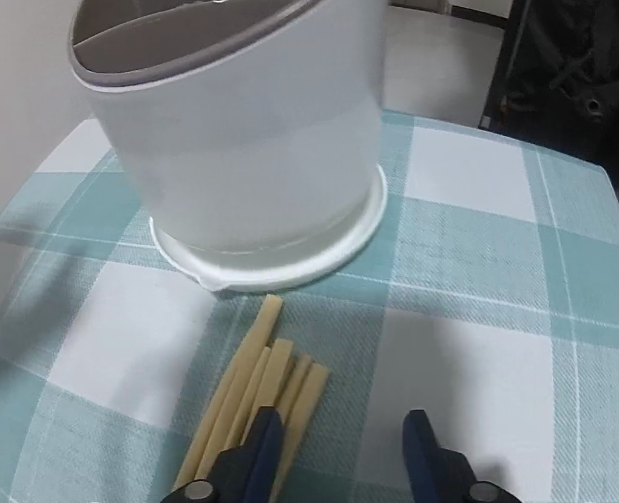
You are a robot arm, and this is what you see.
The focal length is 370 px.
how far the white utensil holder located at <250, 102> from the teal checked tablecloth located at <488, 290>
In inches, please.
4.9
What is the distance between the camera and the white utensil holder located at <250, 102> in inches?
3.6
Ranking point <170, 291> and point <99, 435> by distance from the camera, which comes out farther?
point <170, 291>
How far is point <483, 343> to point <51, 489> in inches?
7.6
